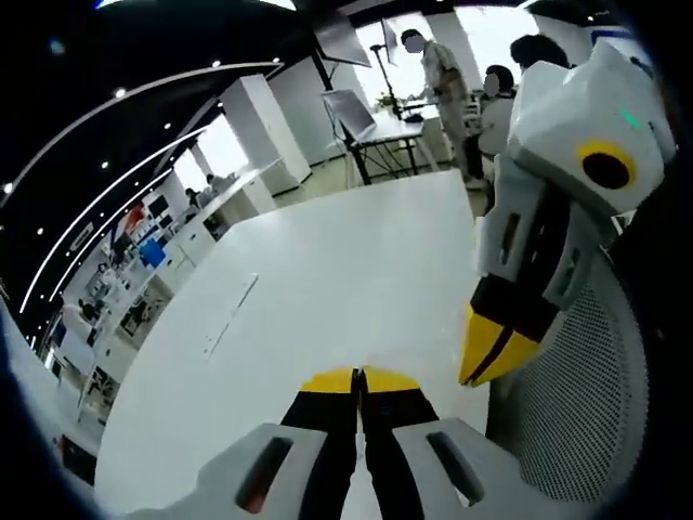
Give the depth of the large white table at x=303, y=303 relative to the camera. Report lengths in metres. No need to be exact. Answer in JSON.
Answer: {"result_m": 0.47}
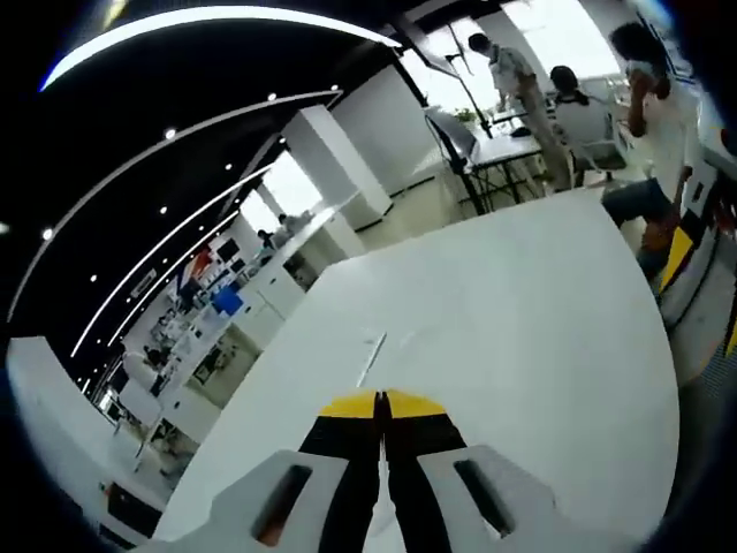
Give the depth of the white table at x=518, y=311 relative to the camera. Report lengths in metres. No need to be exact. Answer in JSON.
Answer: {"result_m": 0.38}
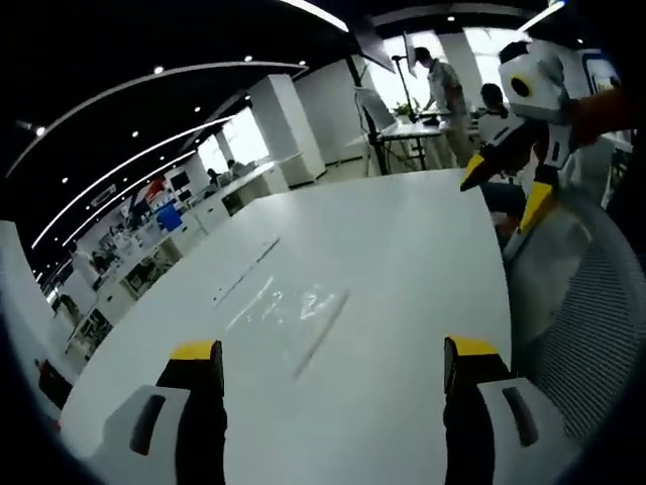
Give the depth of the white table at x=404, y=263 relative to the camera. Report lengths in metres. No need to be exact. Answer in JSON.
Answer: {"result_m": 0.37}
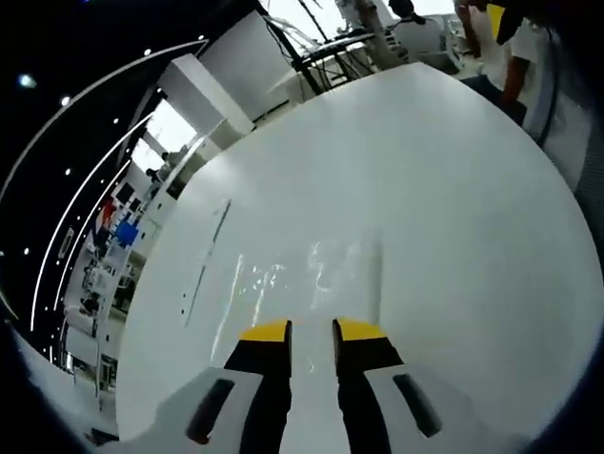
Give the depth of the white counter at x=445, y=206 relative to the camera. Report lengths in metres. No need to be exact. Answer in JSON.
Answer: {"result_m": 0.16}
